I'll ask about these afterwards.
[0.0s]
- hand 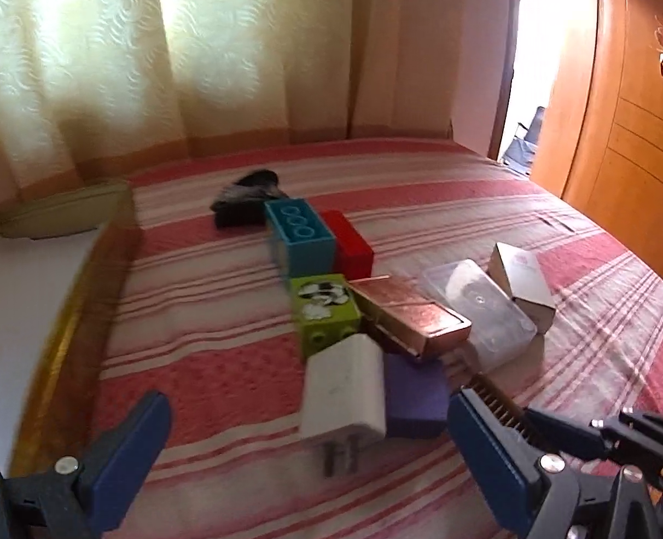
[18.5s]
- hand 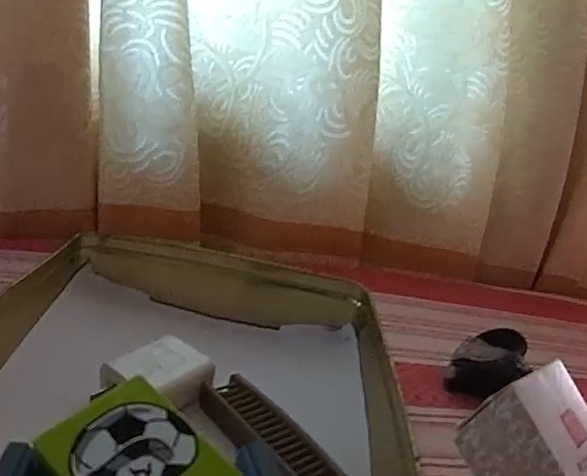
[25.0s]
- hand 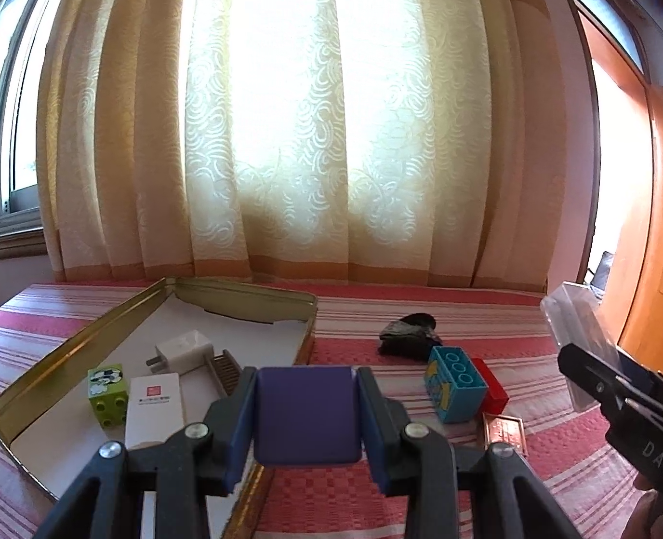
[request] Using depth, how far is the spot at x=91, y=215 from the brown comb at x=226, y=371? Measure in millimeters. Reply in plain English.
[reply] The distance of the spot at x=91, y=215 from the brown comb at x=226, y=371 is about 387 mm.
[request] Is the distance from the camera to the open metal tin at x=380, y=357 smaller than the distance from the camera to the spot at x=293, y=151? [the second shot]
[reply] Yes
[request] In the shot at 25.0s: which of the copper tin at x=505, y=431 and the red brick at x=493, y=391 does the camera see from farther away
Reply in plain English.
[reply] Of the copper tin at x=505, y=431 and the red brick at x=493, y=391, the one with the larger depth is the red brick.
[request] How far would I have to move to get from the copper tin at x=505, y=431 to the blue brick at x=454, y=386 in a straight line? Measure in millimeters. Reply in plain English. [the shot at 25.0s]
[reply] Taking depth into account, the copper tin at x=505, y=431 and the blue brick at x=454, y=386 are 63 mm apart.
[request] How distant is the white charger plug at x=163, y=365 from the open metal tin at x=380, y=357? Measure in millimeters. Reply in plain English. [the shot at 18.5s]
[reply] Straight-line distance, the open metal tin at x=380, y=357 to the white charger plug at x=163, y=365: 113 mm.
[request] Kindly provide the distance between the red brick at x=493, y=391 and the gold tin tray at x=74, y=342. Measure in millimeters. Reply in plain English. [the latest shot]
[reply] The Euclidean distance from the red brick at x=493, y=391 to the gold tin tray at x=74, y=342 measures 370 mm.
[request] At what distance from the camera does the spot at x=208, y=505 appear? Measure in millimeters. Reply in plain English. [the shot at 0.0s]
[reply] The spot at x=208, y=505 sits 112 mm from the camera.
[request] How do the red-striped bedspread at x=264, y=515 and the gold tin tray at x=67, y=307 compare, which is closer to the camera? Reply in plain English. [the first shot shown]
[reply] In the comparison between the red-striped bedspread at x=264, y=515 and the gold tin tray at x=67, y=307, the closer to the camera is the red-striped bedspread.
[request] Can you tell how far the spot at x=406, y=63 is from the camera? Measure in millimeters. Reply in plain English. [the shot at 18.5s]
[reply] From where the picture was taken, the spot at x=406, y=63 is about 474 mm away.
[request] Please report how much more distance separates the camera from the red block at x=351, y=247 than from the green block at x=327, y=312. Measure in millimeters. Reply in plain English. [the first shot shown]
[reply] The depth gap between the green block at x=327, y=312 and the farther red block at x=351, y=247 is 54 mm.
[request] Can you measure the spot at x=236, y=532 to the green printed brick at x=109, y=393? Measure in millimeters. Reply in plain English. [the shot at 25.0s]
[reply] The real-world distance between the spot at x=236, y=532 and the green printed brick at x=109, y=393 is approximately 135 mm.
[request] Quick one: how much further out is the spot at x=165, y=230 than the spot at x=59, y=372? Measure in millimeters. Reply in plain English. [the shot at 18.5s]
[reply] How much farther the spot at x=165, y=230 is than the spot at x=59, y=372 from the camera: 212 mm.
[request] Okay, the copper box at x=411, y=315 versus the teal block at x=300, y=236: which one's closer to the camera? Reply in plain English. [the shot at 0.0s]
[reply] Between the copper box at x=411, y=315 and the teal block at x=300, y=236, the lens is nearest to the copper box.
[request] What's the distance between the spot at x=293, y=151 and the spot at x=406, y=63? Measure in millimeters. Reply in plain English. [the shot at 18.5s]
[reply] A string stretched from the spot at x=293, y=151 to the spot at x=406, y=63 would measure 150 mm.
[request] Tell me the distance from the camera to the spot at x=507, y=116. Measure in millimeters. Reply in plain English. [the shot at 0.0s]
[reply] Seen from the camera, the spot at x=507, y=116 lies at a depth of 781 mm.
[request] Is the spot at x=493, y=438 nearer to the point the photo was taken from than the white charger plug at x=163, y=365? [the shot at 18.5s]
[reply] Yes
